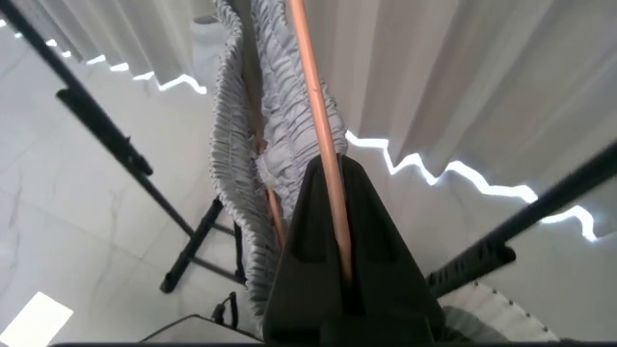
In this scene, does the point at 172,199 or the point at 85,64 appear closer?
the point at 172,199

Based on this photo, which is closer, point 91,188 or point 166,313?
point 166,313

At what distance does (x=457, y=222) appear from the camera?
118.4 cm

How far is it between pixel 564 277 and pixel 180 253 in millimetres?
1380

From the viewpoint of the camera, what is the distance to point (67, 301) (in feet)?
3.419

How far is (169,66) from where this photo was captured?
1493 millimetres

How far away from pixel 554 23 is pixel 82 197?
5.345 ft

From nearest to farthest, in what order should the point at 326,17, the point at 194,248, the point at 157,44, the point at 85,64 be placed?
the point at 326,17 → the point at 194,248 → the point at 157,44 → the point at 85,64

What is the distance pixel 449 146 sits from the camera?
112.4 centimetres

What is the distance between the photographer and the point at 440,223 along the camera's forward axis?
118.7cm

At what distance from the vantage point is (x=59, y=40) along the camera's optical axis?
1.577 meters

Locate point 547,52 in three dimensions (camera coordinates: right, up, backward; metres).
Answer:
(0.585, 0.290, -0.741)

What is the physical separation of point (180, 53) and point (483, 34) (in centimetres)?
122.4

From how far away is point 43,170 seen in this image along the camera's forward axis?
130.9 centimetres

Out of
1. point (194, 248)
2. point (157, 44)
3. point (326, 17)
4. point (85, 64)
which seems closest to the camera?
point (326, 17)

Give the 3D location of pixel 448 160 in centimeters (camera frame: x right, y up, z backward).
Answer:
(54.9, 4.5, -118.7)

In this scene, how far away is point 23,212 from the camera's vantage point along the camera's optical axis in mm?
1209

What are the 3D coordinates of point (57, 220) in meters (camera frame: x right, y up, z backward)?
(-0.968, -0.189, -1.195)

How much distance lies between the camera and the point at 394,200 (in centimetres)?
124.1

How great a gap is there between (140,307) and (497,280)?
1240 mm

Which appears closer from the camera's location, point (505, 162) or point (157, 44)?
point (505, 162)

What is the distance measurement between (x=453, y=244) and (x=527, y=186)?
375mm

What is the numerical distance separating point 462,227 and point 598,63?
2.169ft
